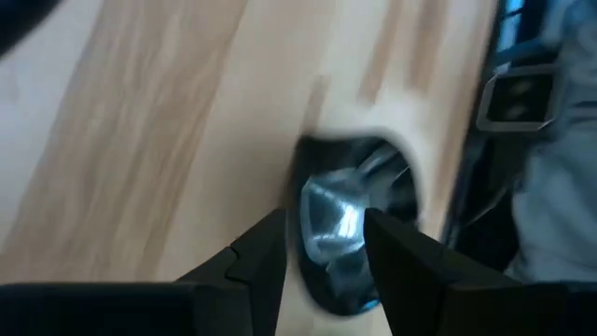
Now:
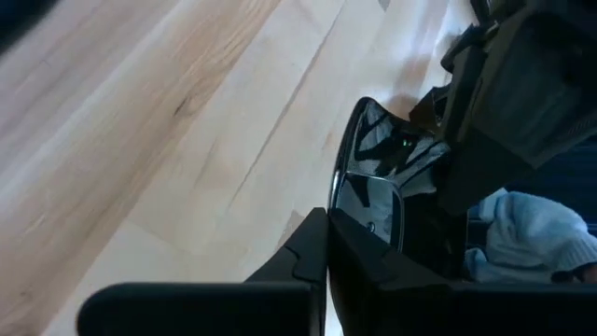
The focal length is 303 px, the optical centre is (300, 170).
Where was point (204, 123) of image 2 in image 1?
out of view
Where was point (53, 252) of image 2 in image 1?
out of view
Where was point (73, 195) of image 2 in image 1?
out of view
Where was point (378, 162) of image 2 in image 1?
out of view
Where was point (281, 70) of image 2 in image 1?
out of view
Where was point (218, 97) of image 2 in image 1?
out of view
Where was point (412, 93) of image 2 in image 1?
out of view
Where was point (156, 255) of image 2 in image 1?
out of view
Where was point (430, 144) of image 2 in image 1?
out of view
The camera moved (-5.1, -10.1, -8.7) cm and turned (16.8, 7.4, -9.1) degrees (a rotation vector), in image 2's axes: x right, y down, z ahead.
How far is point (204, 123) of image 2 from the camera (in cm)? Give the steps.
Same point in image 1: out of view, so can't triangulate
Depth ≈ 17.1 cm
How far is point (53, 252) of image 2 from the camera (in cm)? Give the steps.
Same point in image 1: out of view, so can't triangulate
Depth ≈ 12.4 cm
